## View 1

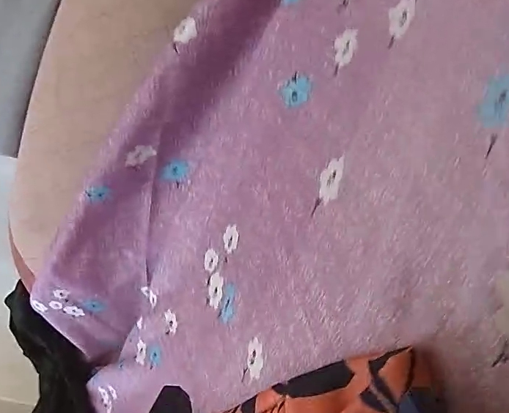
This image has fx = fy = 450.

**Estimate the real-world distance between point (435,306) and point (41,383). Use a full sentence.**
A string stretched from point (435,306) to point (41,383) would measure 71.0 centimetres.

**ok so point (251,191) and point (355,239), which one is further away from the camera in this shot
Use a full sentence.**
Of point (251,191) and point (355,239), the more remote from the camera is point (251,191).

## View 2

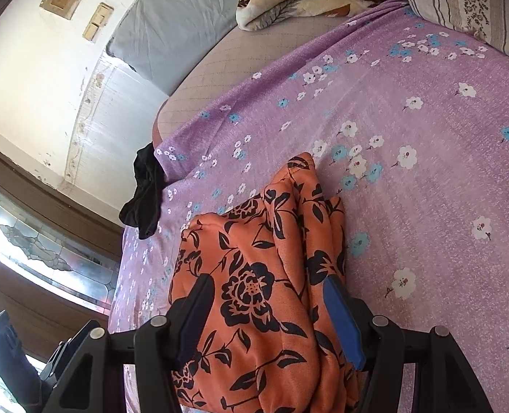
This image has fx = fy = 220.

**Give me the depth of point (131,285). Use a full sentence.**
Point (131,285) lies at roughly 62.3 centimetres from the camera.

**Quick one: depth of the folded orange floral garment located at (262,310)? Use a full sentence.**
The picture puts the folded orange floral garment located at (262,310) at a depth of 17.1 centimetres.

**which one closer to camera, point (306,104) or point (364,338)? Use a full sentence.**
Between point (306,104) and point (364,338), the one more in the foreground is point (364,338).

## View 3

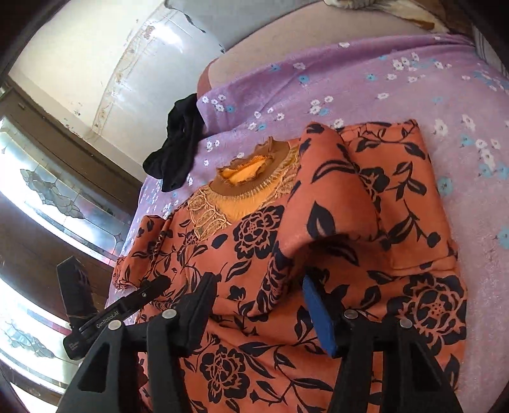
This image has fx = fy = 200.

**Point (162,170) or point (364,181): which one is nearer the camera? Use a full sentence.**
Comparing point (162,170) and point (364,181), the smaller distance from the camera belongs to point (364,181).

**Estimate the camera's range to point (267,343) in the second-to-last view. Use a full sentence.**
Point (267,343) in the second-to-last view has a depth from the camera of 14.7 centimetres.

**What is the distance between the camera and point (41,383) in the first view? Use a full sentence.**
Relative to the camera, point (41,383) in the first view sits at a depth of 65.1 centimetres.

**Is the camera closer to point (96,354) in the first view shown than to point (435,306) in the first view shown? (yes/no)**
No

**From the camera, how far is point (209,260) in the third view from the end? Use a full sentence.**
The range from the camera to point (209,260) in the third view from the end is 31.3 centimetres.

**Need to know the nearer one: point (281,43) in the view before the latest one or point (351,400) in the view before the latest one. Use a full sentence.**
Comparing how far point (281,43) in the view before the latest one and point (351,400) in the view before the latest one are from the camera, the nearer is point (351,400) in the view before the latest one.

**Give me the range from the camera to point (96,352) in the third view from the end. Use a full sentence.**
The distance from the camera to point (96,352) in the third view from the end comes out to 54.3 centimetres.

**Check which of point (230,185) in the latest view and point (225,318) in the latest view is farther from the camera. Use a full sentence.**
Comparing point (230,185) in the latest view with point (225,318) in the latest view, the object at greater depth is point (230,185) in the latest view.

